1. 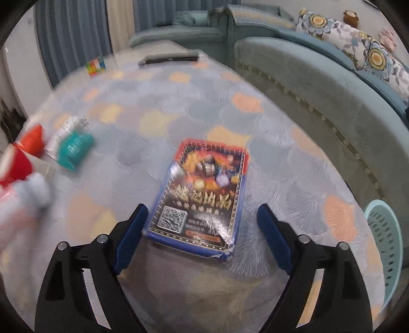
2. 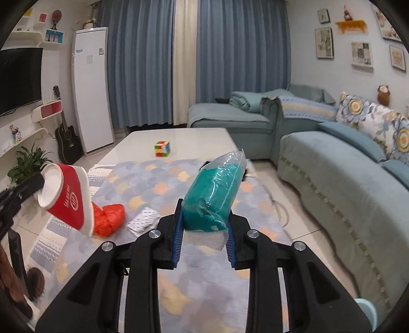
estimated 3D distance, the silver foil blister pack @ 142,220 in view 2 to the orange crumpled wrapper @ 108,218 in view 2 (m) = 0.09
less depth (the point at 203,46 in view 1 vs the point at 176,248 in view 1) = point at 176,248 in view 1
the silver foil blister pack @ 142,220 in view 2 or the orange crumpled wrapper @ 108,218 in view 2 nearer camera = orange crumpled wrapper
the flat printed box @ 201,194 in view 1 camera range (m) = 0.11
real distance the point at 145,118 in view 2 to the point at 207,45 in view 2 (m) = 1.37
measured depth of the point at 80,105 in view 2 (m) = 1.36
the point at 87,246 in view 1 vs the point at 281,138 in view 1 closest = point at 87,246 in view 1
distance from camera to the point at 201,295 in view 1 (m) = 0.08
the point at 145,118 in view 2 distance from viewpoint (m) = 2.11
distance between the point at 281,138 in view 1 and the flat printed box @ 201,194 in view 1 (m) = 0.12
